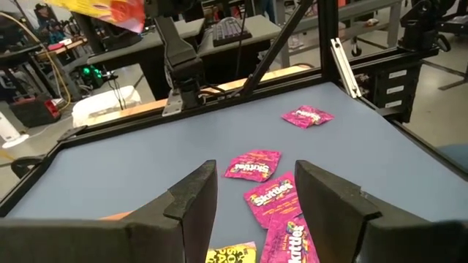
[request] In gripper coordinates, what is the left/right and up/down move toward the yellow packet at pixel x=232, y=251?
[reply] 1.4 cm left, then 15.0 cm down.
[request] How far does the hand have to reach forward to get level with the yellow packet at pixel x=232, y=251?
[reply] Approx. 9.8 cm.
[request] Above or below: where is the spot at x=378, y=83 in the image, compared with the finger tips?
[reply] Above.
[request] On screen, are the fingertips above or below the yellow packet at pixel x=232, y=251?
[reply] Above.
